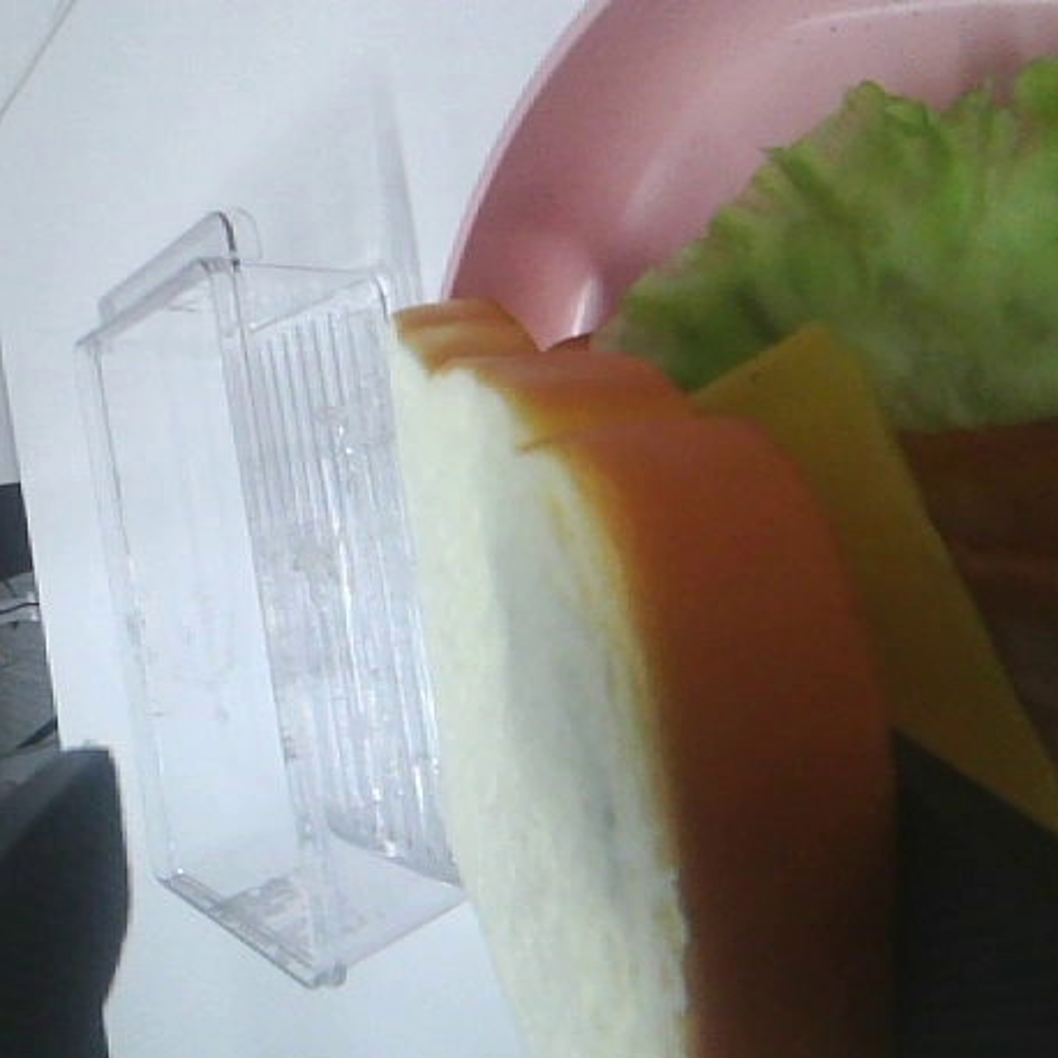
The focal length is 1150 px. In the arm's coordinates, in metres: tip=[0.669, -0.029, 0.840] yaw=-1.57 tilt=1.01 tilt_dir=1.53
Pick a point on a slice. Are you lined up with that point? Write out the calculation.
Slice: pixel (668, 768)
Where the gripper would land if it went straight down: (1004, 612)
Gap right in the picture ≈ 0.029 m (measured parallel to the ground, though from here the point appears left of the landing spot)
Gap up in the picture ≈ 0.019 m (measured parallel to the ground, though from here the point appears below the landing spot)
Picture right, in the arm's axes = (cos(yaw), sin(yaw)) = (cos(-1.57), sin(-1.57)) = (0.001, -1.000)
Picture up, in the arm's axes = (-sin(yaw), cos(yaw)) = (1.000, 0.001)
Move = gap right × picture right + gap up × picture up = 0.029 × (0.001, -1.000) + 0.019 × (1.000, 0.001) = (0.019, -0.029) m
New position = tip + move = (0.669, -0.029) + (0.019, -0.029) = (0.688, -0.058) m
Distance to move = √(0.019² + (-0.029)²) = 0.035 m
Lined up (within 0.02 m)? 0.035 ≥ 0.02, so no
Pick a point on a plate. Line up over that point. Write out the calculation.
Plate: pixel (659, 102)
Where the gripper would land if it went straight down: (1004, 612)
Gap right in the picture ≈ -0.067 m
Gap up in the picture ≈ 0.071 m
Picture right, in the arm's axes = (cos(yaw), sin(yaw)) = (cos(-1.57), sin(-1.57)) = (0.001, -1.000)
Picture up, in the arm's axes = (-sin(yaw), cos(yaw)) = (1.000, 0.001)
Move = gap right × picture right + gap up × picture up = -0.067 × (0.001, -1.000) + 0.071 × (1.000, 0.001) = (0.071, 0.067) m
New position = tip + move = (0.669, -0.029) + (0.071, 0.067) = (0.740, 0.038) m
Distance to move = √(0.071² + 0.067²) = 0.098 m
Lined up before the move (within 0.02 m)? 0.098 ≥ 0.02, so no
